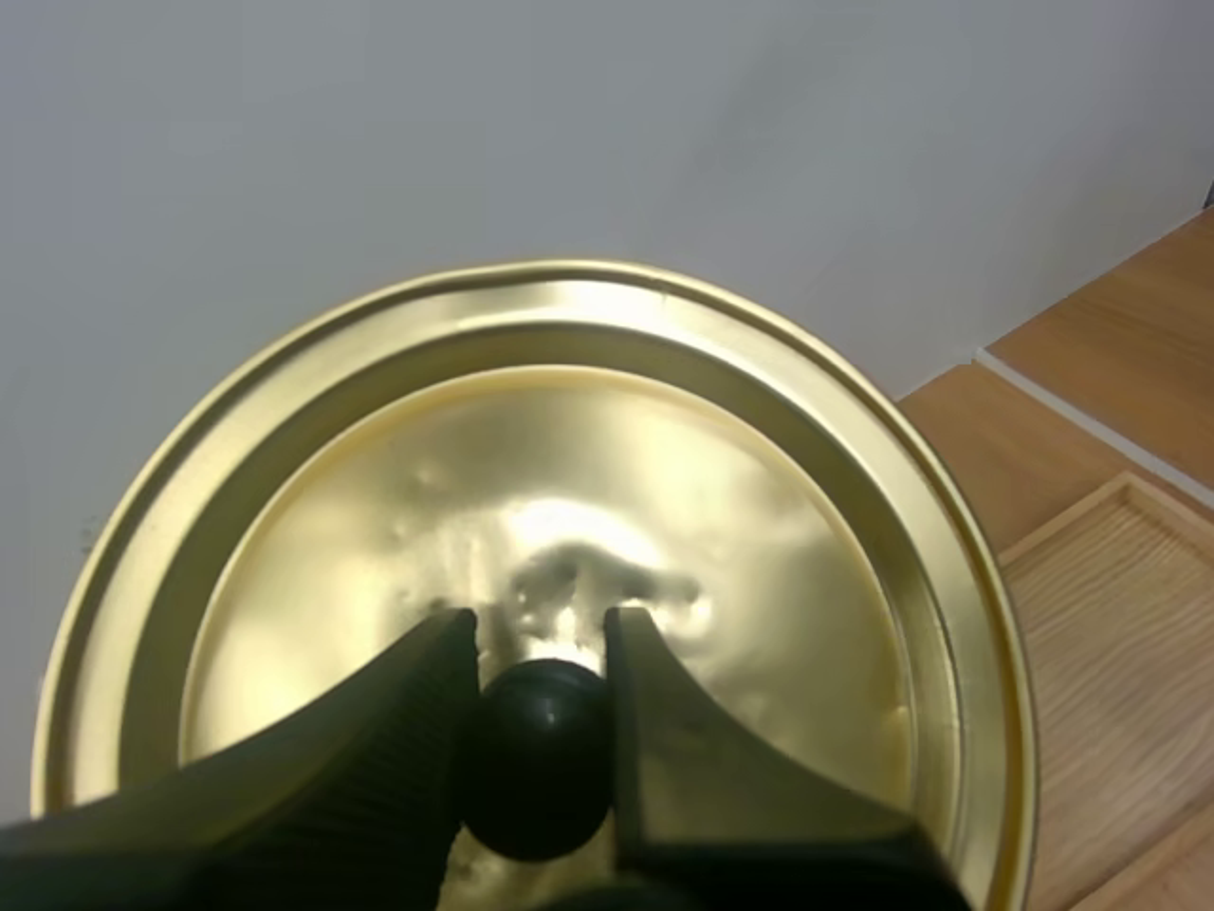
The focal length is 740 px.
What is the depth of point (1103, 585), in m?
0.437
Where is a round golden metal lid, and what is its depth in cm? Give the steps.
Pixel: (533, 445)
Edge pixels: (112, 516), (1007, 606)
Apparent span = √((1007 - 112)² + (606 - 516)²) = 900 px
Physical span ≈ 15.8 cm
Depth = focal length · physical span / apparent span = 740 · 15.8 / 900 = 13.0 cm
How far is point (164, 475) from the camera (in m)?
0.131
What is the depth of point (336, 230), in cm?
29.0
